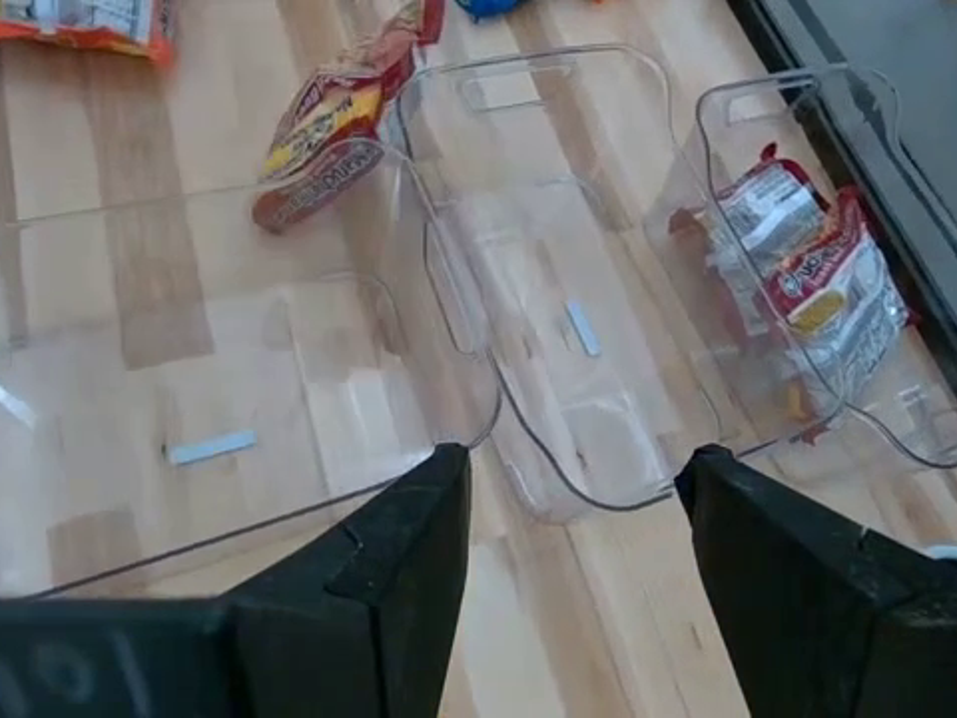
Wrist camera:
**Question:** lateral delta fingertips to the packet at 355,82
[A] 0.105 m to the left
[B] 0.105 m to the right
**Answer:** A

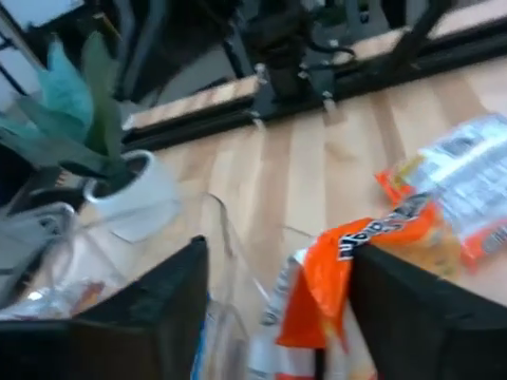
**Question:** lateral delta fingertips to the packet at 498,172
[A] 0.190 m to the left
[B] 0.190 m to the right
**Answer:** B

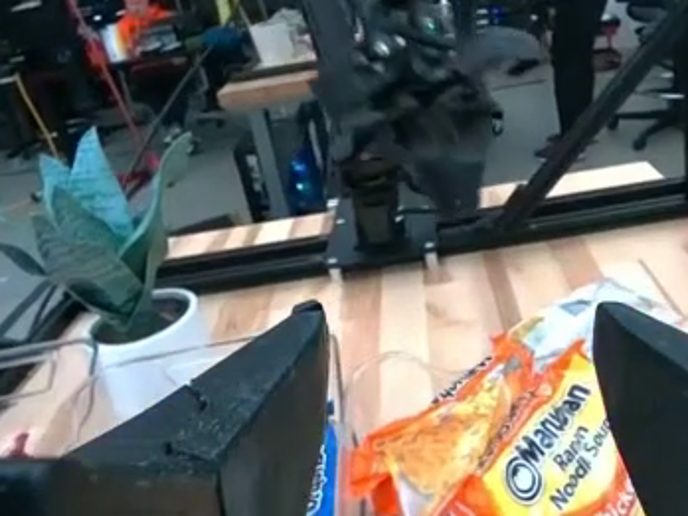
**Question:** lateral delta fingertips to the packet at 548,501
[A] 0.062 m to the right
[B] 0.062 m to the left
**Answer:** A

